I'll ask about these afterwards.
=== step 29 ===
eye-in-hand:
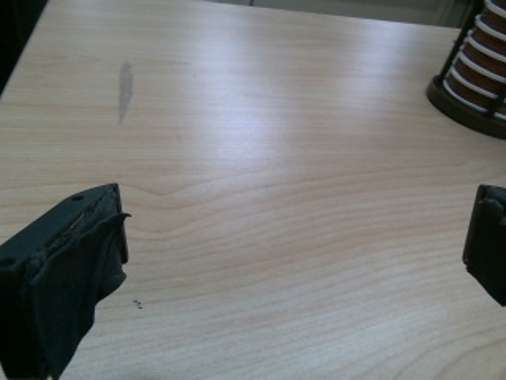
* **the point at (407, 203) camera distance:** 20.6 cm
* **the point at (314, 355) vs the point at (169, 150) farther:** the point at (169, 150)
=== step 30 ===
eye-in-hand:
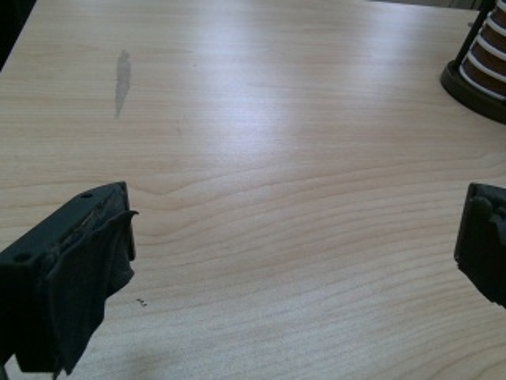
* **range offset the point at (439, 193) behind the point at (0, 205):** 4.6 cm
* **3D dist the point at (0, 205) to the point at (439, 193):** 22.5 cm
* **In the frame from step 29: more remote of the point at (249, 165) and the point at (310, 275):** the point at (249, 165)
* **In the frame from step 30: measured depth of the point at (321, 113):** 24.5 cm
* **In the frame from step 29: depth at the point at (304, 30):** 42.3 cm
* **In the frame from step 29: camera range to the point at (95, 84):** 25.2 cm
